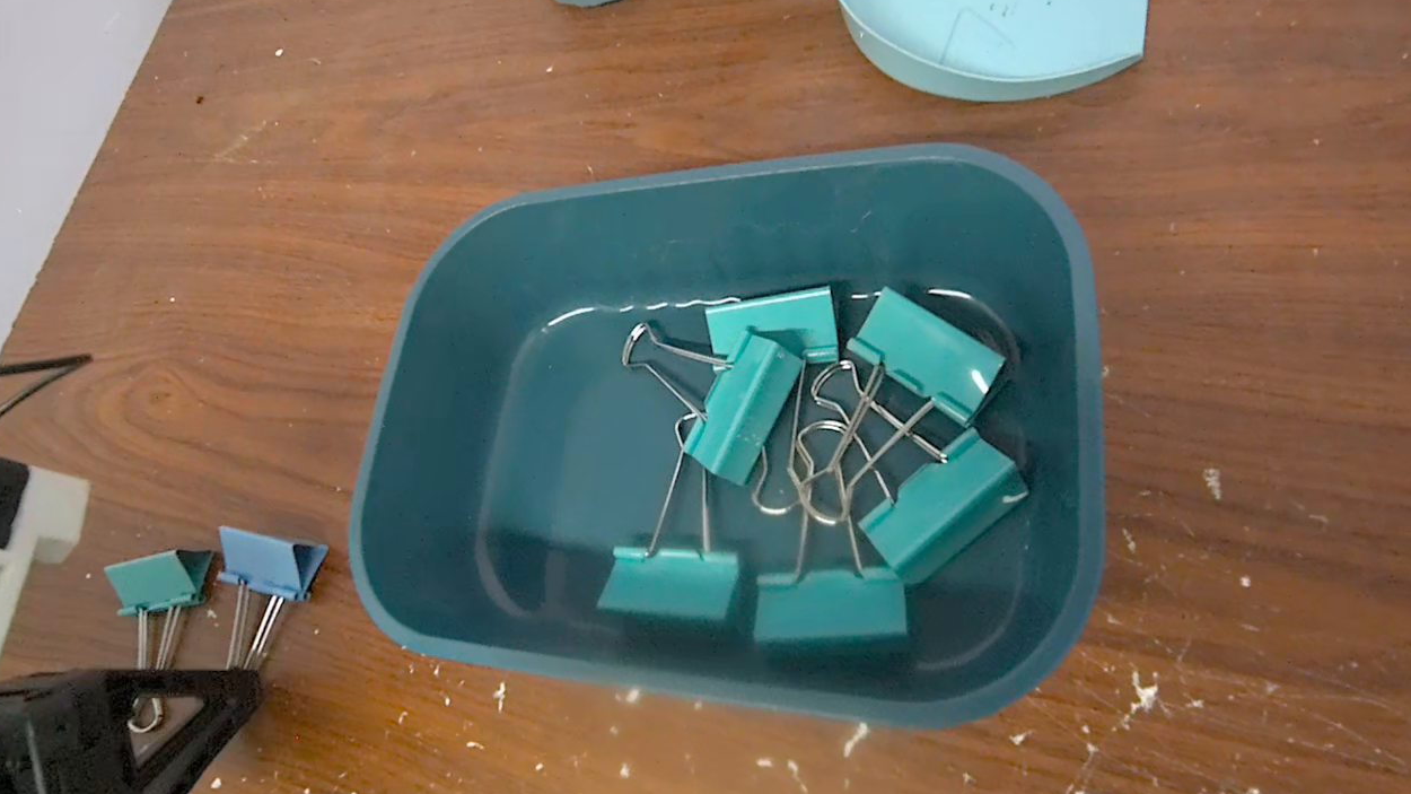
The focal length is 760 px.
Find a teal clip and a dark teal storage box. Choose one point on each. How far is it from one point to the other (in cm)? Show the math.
Teal clip: at (956, 496), depth ~ 25.9 cm
Dark teal storage box: at (519, 444), depth ~ 34.4 cm
Difference across the image ~ 16.4 cm
Depth difference = 34.4 - 25.9 = 8.5 cm
Straight-line distance = sqrt(difference across the image**2 + depth difference**2) = sqrt(16.4**2 + 8.5**2) = 18.5 cm
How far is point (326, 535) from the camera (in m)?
0.374
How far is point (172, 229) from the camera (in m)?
0.526
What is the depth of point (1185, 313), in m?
0.266
